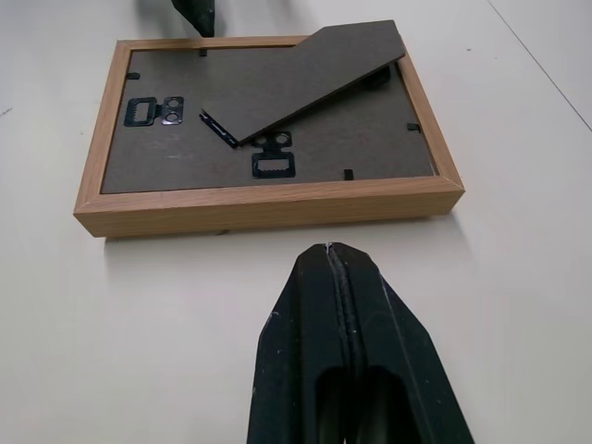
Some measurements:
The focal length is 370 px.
Between the prop leg at (306, 80) and the spot at (163, 302), the one more in the foreground is the spot at (163, 302).
Between the spot at (273, 51) and the spot at (155, 302), the one more in the foreground is the spot at (155, 302).
Between the spot at (298, 92) and the spot at (380, 375), the one more in the foreground is the spot at (380, 375).
From where the picture was taken, the spot at (405, 60) is about 21.1 cm away.
The camera is separated from the spot at (241, 56) by 20.7 cm.
The prop leg at (306, 80) lies at a distance from the spot at (155, 302) of about 13.0 cm.
